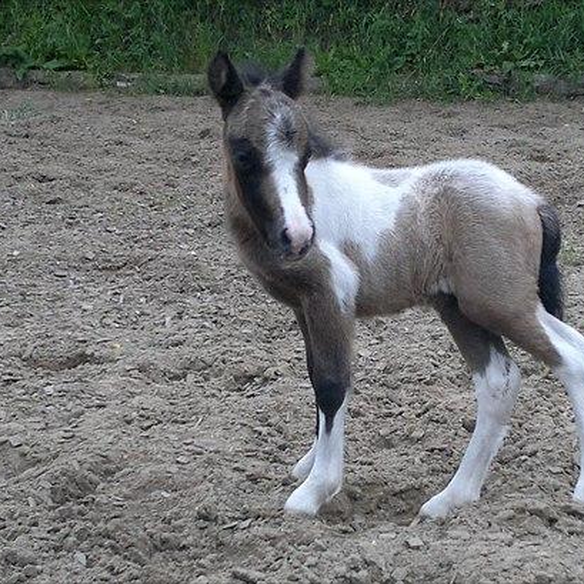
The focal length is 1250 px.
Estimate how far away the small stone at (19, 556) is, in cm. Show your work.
Edges: (2, 556), (36, 558)
Actual size ≈ 10.9 cm
Apparent size = √((36 − 2)² + (558 − 556)²) = 34 px
Depth = focal length × actual size / apparent size = 1250 × 10.9 / 34 = 400.7 cm
